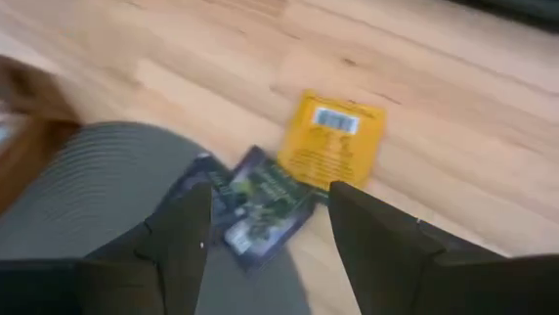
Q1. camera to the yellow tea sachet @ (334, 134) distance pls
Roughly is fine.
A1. Maybe 23 centimetres.

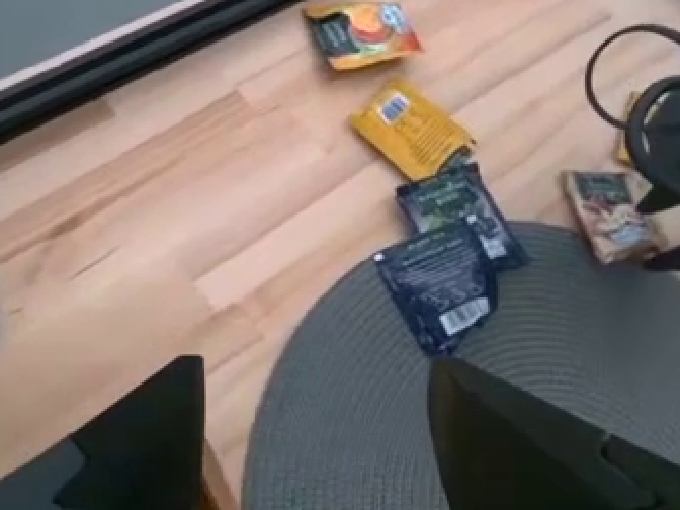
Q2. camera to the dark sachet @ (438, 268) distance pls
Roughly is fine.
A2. Maybe 39 centimetres.

